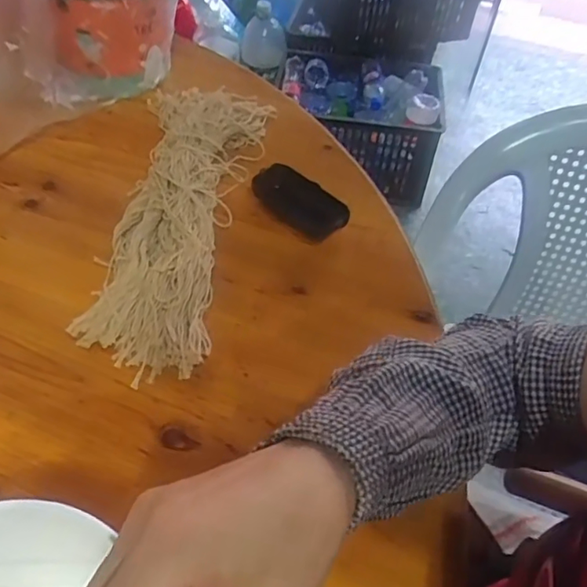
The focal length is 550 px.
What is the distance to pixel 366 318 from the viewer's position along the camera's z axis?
518 mm

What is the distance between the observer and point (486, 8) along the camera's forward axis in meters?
2.23

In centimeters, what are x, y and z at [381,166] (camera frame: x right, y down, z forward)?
(27.3, -39.2, 170.3)

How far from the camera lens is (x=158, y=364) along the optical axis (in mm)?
469

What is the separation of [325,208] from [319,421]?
1.173 feet

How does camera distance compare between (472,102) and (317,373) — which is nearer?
(317,373)

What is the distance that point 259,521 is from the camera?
0.20 meters

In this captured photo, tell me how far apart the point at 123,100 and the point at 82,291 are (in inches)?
12.03

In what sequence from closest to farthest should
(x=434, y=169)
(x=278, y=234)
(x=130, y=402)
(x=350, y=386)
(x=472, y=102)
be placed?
(x=350, y=386) → (x=130, y=402) → (x=278, y=234) → (x=434, y=169) → (x=472, y=102)

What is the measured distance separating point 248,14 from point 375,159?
0.93 meters

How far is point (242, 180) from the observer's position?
2.032ft

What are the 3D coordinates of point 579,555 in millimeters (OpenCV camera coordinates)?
(139, 128, 269)

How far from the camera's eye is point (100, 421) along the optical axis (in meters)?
0.44

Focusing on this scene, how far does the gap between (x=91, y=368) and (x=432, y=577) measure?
0.31m

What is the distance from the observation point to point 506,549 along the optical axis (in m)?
0.61

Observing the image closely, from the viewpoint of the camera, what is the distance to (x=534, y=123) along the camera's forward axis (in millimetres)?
796

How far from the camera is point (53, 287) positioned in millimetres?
518

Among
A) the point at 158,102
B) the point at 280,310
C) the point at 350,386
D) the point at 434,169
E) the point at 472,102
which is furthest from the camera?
the point at 472,102

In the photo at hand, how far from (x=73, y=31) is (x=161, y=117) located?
0.13 meters

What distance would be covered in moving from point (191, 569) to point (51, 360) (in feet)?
1.13

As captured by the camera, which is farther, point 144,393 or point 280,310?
point 280,310

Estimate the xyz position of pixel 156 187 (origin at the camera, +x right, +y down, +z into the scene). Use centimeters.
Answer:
(-14.0, -10.8, 56.4)

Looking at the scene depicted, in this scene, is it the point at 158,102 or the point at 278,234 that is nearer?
the point at 278,234
